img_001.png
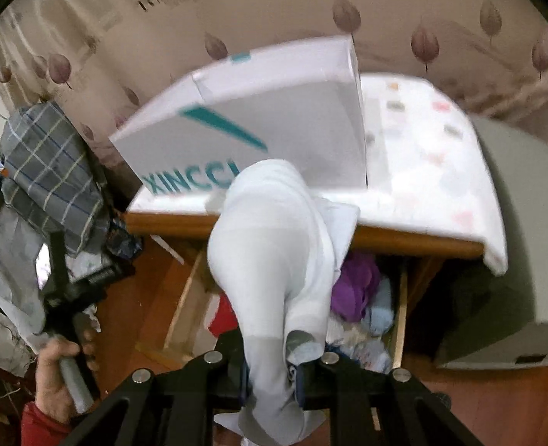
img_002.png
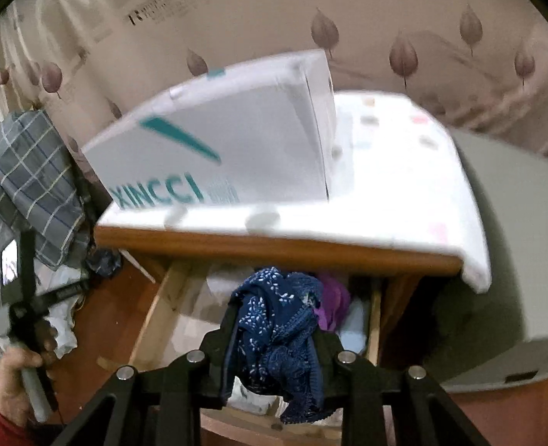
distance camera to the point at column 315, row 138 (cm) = 17
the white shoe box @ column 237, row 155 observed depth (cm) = 19
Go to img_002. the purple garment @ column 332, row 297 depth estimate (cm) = 29
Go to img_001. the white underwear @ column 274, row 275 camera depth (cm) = 9
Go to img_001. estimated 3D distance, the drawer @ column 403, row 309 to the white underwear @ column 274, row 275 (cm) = 27
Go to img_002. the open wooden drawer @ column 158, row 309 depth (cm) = 36
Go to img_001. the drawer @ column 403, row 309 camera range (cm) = 27
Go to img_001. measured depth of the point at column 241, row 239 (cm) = 10
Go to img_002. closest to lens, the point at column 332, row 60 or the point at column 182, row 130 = point at column 182, row 130
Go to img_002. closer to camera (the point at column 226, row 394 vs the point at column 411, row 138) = point at column 226, row 394
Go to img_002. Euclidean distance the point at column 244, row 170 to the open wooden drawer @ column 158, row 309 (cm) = 31
